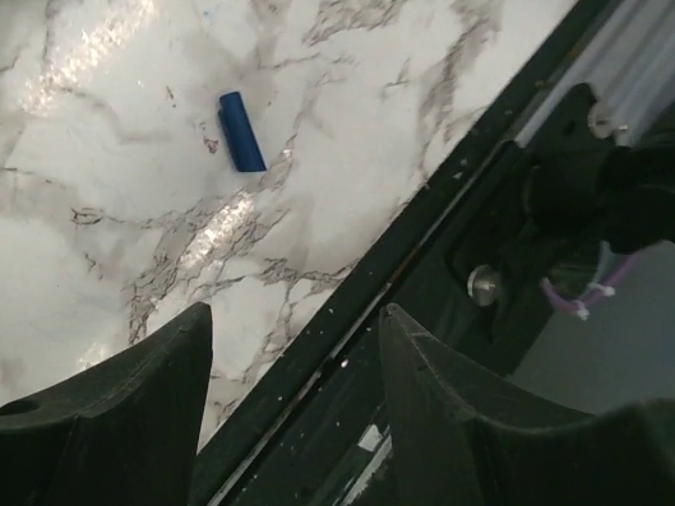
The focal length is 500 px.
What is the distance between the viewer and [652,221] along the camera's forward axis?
0.908 ft

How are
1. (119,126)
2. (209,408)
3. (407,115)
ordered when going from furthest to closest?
(407,115) > (209,408) > (119,126)

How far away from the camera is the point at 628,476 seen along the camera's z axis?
34 mm

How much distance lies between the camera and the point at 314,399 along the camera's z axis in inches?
11.53

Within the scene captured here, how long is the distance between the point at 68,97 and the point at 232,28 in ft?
0.290

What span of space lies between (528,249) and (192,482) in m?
0.309

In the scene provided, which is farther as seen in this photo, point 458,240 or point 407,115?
point 458,240

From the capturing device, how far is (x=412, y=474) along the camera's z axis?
3.63 inches

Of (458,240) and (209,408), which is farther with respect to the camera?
(458,240)

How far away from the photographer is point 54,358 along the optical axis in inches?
8.59

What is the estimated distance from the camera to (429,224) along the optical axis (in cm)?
32.9

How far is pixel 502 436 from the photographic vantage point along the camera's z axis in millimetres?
47

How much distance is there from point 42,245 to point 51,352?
0.048m

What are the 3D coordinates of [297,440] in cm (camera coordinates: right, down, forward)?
(-2.3, 10.9, 28.8)

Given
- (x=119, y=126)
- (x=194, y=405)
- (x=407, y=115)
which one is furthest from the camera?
(x=407, y=115)

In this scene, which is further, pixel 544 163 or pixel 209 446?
pixel 544 163

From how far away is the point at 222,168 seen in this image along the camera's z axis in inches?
10.00

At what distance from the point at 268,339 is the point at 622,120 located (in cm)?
36.1

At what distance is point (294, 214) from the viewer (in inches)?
10.93

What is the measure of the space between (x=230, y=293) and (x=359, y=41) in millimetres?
164

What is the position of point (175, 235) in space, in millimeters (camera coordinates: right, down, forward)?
(-80, -9, 243)

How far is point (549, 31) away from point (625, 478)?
1.368 feet

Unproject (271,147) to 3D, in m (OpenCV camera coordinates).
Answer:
(-0.036, -0.057, 0.268)
